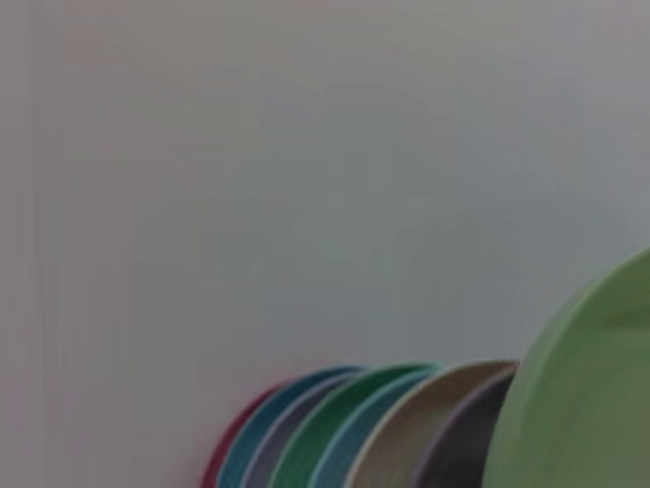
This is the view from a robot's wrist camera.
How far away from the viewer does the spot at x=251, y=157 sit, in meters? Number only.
0.443

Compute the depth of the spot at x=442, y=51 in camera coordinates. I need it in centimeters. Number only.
48.1

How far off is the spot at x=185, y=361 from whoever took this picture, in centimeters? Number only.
41.5

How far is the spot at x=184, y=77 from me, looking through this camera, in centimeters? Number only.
44.5

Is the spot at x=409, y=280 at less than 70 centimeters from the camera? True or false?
true

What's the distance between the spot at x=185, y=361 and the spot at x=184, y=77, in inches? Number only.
7.9

